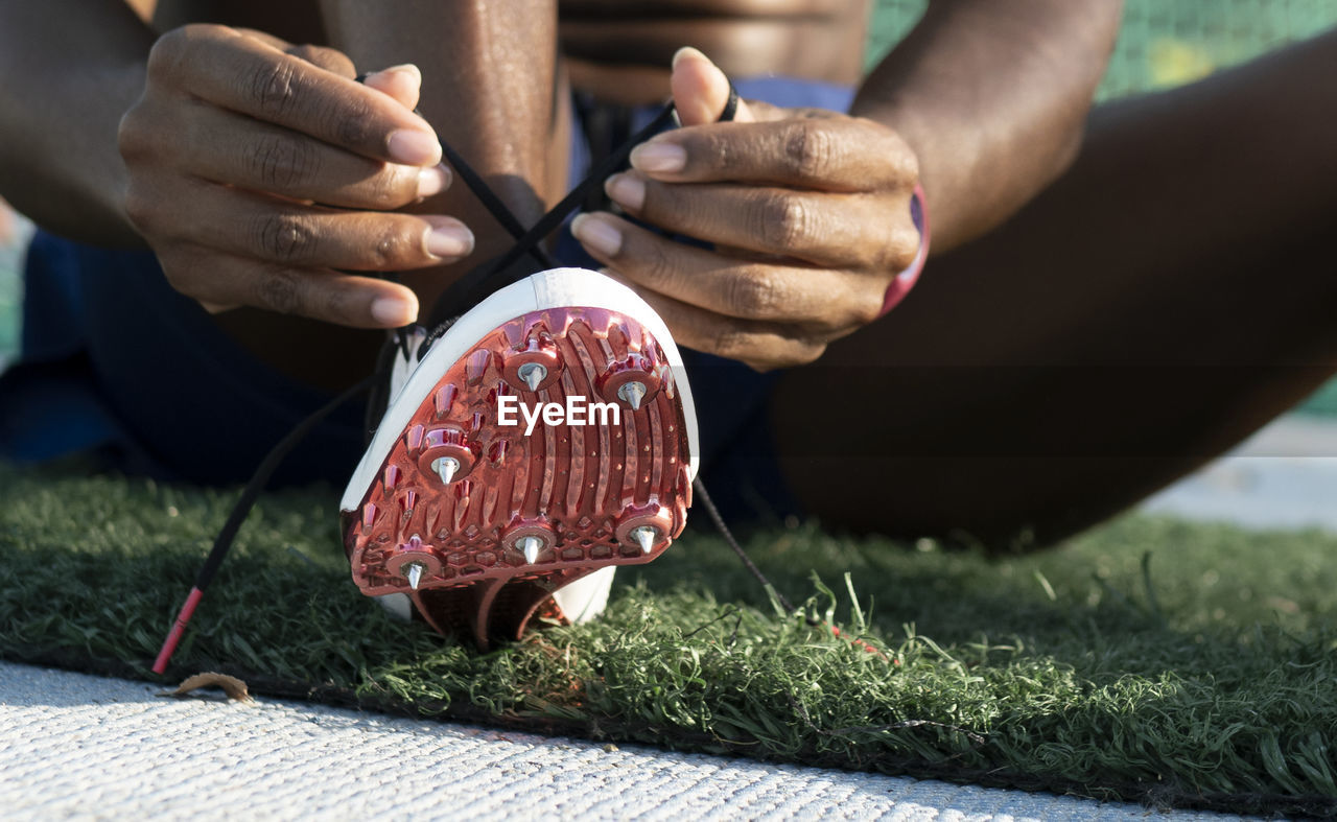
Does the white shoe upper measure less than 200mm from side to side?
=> Yes
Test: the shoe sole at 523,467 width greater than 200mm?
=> No
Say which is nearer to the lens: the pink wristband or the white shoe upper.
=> The nearer one is the white shoe upper.
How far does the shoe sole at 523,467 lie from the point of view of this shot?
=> Looks like 479mm.
